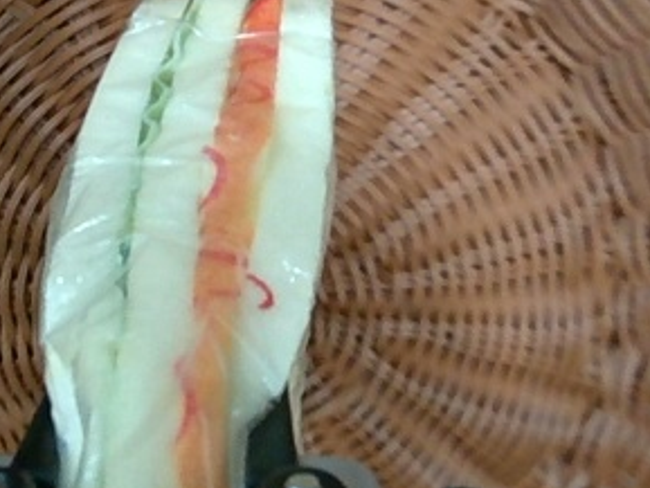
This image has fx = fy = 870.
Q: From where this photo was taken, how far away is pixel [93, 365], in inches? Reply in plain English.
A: Along the camera's viewing axis, pixel [93, 365] is 5.6 in out.
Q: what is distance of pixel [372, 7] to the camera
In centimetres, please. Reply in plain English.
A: Pixel [372, 7] appears at a camera distance of 24.0 cm.
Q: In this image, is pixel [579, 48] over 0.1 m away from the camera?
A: yes
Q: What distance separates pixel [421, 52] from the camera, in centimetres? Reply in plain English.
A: From the viewpoint of this photo, pixel [421, 52] is 24.5 cm away.
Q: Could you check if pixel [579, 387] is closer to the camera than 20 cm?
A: no
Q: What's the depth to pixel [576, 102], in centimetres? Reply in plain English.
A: Along the camera's viewing axis, pixel [576, 102] is 24.9 cm out.
